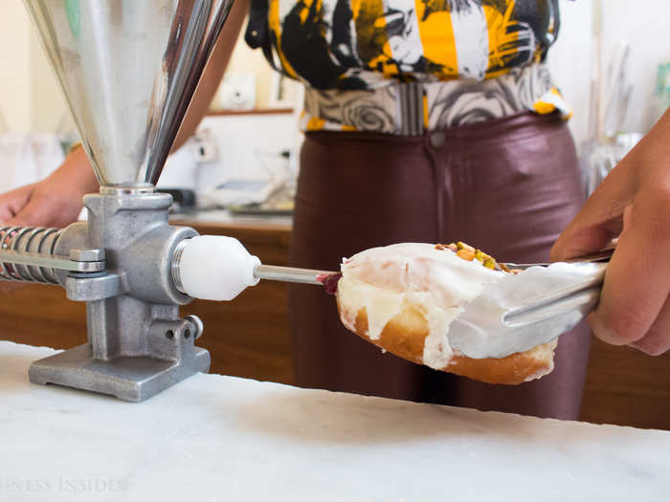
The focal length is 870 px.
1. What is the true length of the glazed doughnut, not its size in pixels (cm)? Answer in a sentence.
The length of the glazed doughnut is about 9.6 centimeters.
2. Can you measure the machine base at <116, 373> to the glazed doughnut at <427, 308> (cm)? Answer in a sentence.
The machine base at <116, 373> and the glazed doughnut at <427, 308> sit about 15.2 centimeters from each other.
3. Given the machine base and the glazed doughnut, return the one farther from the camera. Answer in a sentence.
Ranking the machine base and the glazed doughnut by depth, the farther comes out as the machine base.
